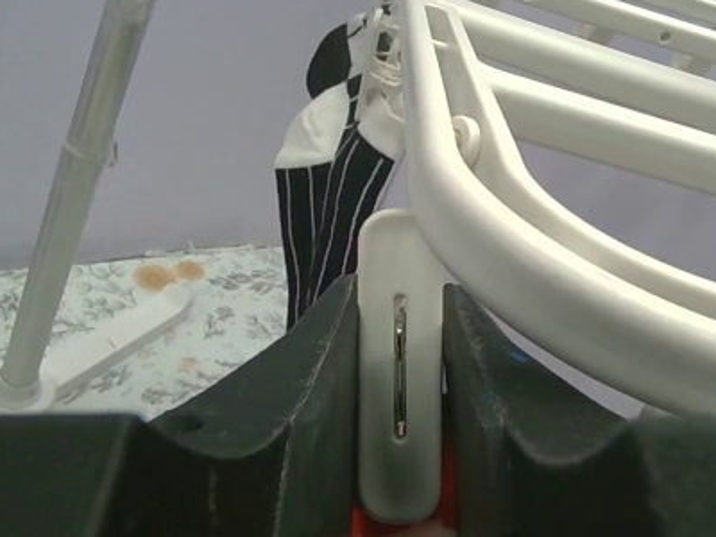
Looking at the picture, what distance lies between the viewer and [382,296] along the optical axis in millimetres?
124

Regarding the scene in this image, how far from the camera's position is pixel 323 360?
0.100m

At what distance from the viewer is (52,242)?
0.434m

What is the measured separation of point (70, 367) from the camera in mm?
576

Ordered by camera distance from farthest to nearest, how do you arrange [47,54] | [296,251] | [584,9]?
[47,54] > [296,251] > [584,9]

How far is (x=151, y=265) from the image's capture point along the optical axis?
725 mm

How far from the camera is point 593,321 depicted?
0.088m

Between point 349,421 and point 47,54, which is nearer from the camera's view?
point 349,421

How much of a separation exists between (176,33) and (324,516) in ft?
1.892

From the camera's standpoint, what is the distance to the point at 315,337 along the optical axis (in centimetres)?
10.9

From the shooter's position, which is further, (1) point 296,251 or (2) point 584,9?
(1) point 296,251

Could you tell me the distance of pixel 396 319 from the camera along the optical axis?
12.3cm

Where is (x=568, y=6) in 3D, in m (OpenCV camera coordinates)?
(0.091, -0.113, 0.289)

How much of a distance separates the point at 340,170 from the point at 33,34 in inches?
14.13

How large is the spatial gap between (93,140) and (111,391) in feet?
0.899

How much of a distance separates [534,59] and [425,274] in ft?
0.468

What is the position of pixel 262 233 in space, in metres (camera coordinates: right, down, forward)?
(-0.110, -0.042, 0.826)

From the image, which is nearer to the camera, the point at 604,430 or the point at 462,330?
the point at 604,430

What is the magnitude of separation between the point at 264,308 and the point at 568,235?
2.139ft

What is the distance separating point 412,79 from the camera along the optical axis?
0.508ft

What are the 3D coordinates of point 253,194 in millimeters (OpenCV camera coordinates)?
(-114, -82, 777)

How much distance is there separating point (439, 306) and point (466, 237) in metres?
0.022

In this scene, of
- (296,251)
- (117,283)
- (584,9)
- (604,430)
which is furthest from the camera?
(117,283)
